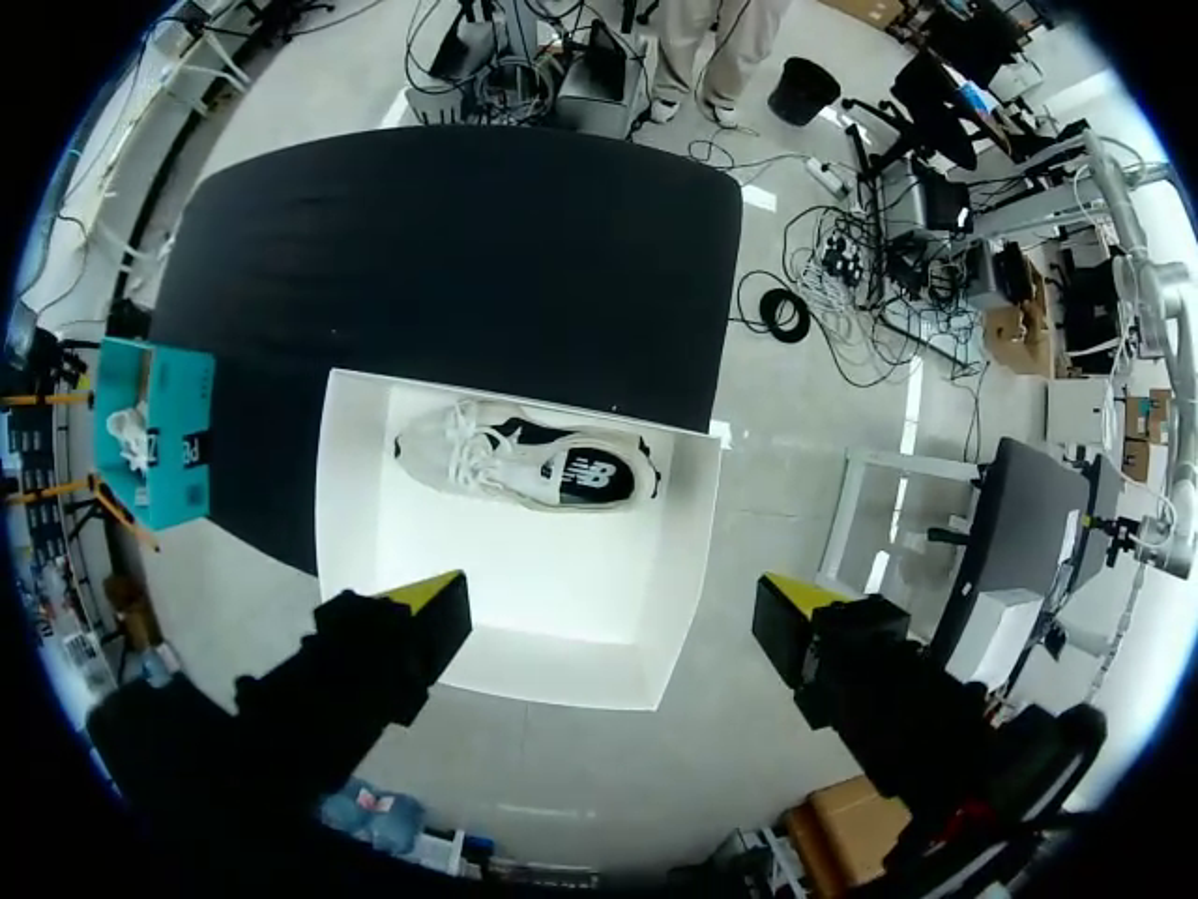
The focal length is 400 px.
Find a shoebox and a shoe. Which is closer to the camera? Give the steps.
Shoebox: pixel (584, 598), depth ≈ 48.1 cm
Shoe: pixel (480, 448), depth ≈ 38.3 cm
Depths: 38.3 < 48.1
Closer: shoe
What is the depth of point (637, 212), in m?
0.454
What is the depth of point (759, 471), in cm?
129.8
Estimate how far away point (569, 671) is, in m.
0.409
